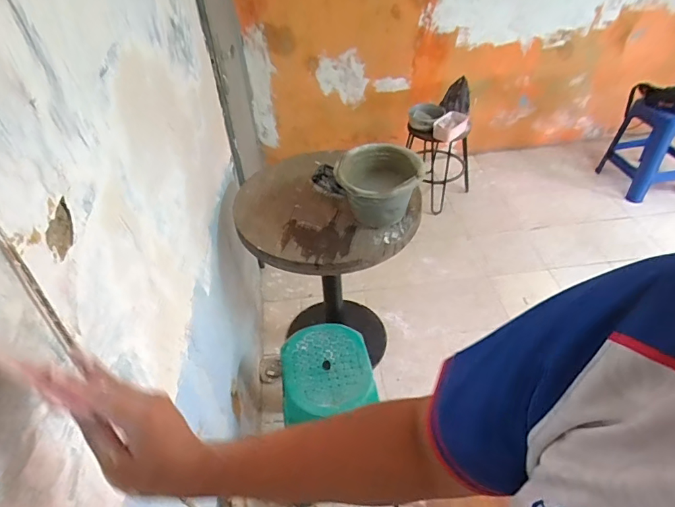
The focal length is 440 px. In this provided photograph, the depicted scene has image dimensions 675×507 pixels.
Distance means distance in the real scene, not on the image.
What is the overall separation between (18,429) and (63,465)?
0.090 meters

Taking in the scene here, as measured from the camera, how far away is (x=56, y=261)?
1.670ft

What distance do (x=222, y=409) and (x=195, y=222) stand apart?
490 millimetres

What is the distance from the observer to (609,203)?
2.405 metres

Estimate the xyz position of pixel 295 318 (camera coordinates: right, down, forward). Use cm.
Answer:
(-19.7, 29.9, 204.5)

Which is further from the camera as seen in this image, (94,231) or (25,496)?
(94,231)

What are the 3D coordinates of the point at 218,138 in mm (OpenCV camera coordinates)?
(-420, -407, 1556)

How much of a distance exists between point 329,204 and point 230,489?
1.064 m

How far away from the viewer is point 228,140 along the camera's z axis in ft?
5.569

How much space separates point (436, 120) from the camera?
227.0 cm

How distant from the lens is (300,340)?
4.406 feet

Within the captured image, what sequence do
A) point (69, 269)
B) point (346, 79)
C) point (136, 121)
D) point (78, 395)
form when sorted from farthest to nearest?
point (346, 79) > point (136, 121) > point (69, 269) > point (78, 395)

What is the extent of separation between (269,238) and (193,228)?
268mm

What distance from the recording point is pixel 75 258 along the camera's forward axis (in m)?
0.547

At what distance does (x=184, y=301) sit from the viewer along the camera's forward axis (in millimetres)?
959

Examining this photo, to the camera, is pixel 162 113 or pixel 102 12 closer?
pixel 102 12

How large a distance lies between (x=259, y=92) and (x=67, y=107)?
220.7 centimetres

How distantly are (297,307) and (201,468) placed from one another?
1.674 meters

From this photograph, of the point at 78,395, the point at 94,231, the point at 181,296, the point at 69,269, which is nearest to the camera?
the point at 78,395

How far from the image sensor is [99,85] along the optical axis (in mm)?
654

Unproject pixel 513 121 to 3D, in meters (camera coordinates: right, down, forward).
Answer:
(1.054, -0.788, 2.658)

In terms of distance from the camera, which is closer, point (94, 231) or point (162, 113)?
point (94, 231)

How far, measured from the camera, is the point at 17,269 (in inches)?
17.14
